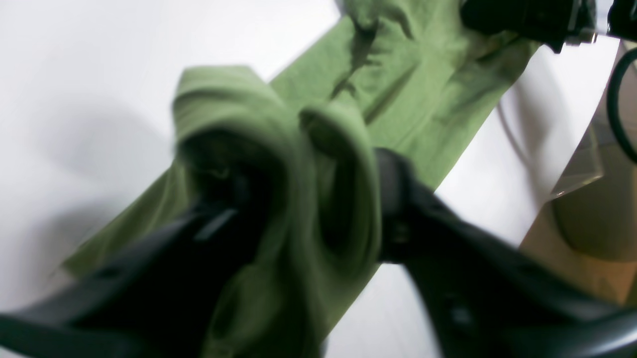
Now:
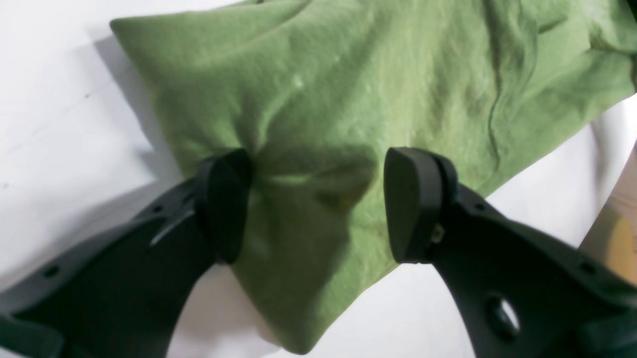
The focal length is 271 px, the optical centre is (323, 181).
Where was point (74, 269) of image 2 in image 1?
on the gripper
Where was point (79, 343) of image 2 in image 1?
on the gripper
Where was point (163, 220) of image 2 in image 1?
on the gripper
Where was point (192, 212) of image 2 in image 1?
on the gripper
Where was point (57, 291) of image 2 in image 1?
on the gripper
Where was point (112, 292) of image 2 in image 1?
on the gripper
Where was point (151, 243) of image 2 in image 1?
on the gripper
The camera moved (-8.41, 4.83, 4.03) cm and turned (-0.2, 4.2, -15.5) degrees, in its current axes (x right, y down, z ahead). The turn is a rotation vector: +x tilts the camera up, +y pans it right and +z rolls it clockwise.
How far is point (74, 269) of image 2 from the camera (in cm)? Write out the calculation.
In image 1: it moves with the camera, so can't triangulate
Depth by eye ≈ 5.2 cm
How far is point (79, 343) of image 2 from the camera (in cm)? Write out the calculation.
In image 1: it moves with the camera, so can't triangulate
Depth by eye ≈ 5.2 cm
